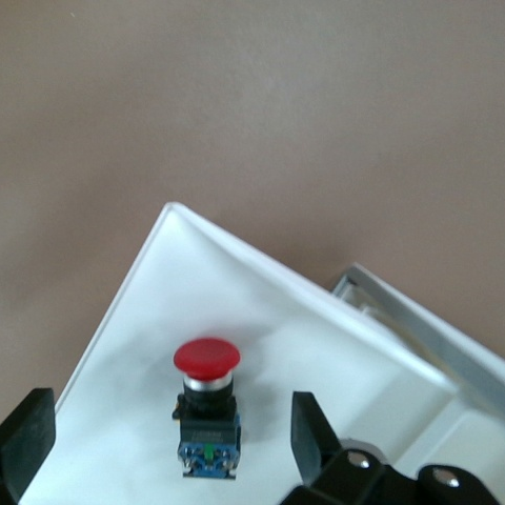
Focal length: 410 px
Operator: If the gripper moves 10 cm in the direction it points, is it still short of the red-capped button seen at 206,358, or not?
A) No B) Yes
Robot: A
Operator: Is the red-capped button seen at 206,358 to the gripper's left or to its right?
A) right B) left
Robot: A
